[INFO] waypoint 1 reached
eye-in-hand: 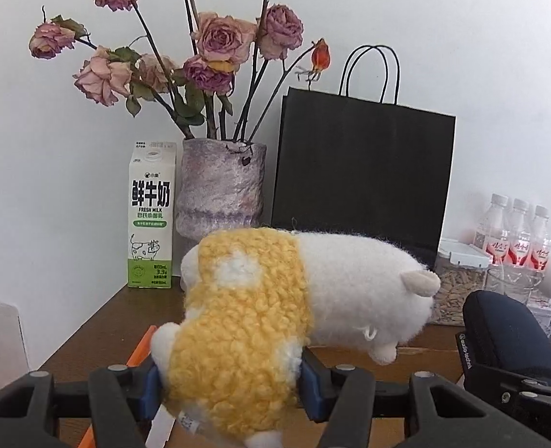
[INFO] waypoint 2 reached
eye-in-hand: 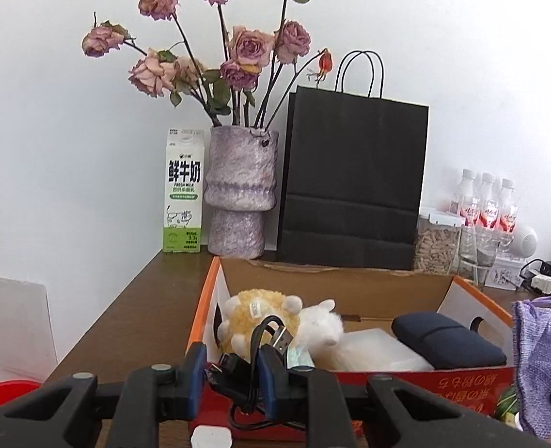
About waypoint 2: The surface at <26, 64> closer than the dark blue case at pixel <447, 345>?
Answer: No.
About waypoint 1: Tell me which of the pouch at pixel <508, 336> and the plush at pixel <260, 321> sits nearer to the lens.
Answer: The plush is closer to the camera.
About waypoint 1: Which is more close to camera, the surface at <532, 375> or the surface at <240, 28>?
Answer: The surface at <532, 375>.
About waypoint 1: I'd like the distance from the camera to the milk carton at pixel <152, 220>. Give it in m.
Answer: Roughly 0.540 metres.
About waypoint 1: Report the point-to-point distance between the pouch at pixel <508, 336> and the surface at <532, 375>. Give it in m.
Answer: Roughly 0.028 metres in a straight line.
